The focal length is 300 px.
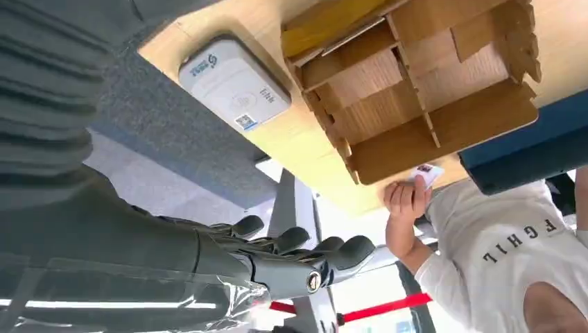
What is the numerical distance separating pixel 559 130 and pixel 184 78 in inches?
22.08

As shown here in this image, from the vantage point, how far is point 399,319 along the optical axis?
3.28 metres

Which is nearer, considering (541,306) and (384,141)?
(384,141)

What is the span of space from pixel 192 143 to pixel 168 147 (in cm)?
13.5

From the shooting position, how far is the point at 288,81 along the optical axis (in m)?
0.39

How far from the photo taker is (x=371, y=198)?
27.61 inches

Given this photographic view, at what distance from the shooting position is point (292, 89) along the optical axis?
39.7cm

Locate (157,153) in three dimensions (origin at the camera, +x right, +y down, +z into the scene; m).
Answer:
(-0.772, -0.085, 1.679)

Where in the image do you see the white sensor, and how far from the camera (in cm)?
[234, 85], 34.9 cm

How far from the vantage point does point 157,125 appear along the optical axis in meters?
1.51

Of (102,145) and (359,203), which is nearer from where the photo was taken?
(359,203)

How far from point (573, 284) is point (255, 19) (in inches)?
35.01

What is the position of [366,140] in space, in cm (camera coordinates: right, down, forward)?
(9.1, -3.6, 38.0)

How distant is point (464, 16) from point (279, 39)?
18.5cm

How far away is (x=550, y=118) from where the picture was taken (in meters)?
0.47

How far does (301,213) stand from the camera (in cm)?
156.3

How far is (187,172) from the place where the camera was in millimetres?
1855

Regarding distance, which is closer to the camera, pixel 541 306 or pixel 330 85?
pixel 330 85
